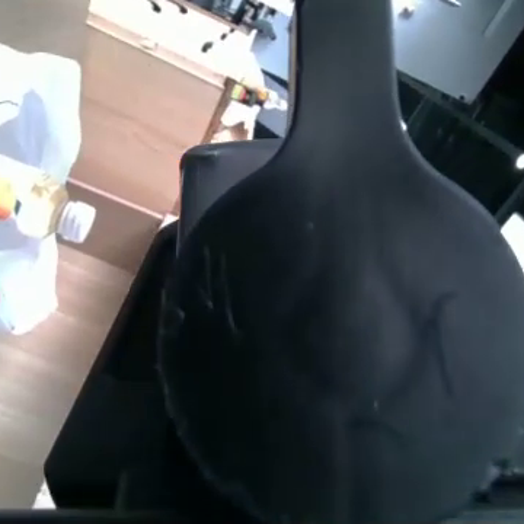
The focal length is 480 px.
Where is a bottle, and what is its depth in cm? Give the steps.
Position in the image: (29, 205)
Opposite edges: (25, 234), (45, 173)
Apparent span = sqrt((45 - 25)^2 + (234 - 173)^2) = 64 px
Physical span: about 6.1 cm
Depth = focal length * physical span / apparent span = 480 * 6.1 / 64 = 45.8 cm
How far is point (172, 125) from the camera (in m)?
0.840
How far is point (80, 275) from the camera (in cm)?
88.8
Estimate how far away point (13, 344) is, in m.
0.709
